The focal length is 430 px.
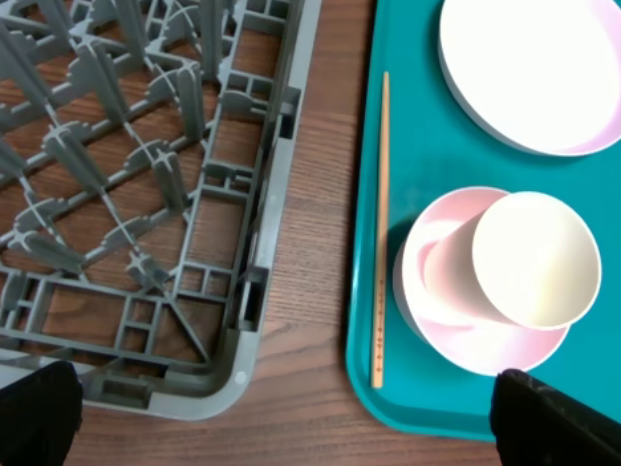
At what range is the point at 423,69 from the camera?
359 millimetres

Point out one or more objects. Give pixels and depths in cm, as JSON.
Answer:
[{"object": "cup", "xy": [535, 259], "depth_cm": 24.1}]

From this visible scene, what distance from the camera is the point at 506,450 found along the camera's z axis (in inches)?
3.62

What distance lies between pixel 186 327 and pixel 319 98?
19.7 cm

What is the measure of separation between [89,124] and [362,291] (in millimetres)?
223

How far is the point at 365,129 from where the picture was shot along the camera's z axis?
0.32 metres

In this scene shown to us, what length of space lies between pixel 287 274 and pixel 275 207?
0.11 meters

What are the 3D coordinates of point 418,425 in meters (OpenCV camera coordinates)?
(0.069, 0.124, 0.280)

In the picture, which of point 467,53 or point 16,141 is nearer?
point 16,141

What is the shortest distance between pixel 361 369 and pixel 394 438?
0.05 meters

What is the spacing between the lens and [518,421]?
88 mm

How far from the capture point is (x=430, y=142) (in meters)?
0.34

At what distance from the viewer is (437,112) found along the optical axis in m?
0.35

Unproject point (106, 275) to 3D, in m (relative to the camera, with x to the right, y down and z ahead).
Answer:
(-0.130, 0.027, 0.269)

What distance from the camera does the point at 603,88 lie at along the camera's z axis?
38.4cm

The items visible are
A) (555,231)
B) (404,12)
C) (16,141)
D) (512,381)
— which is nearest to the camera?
(512,381)

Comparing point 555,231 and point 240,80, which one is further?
point 240,80

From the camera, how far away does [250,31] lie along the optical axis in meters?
0.33
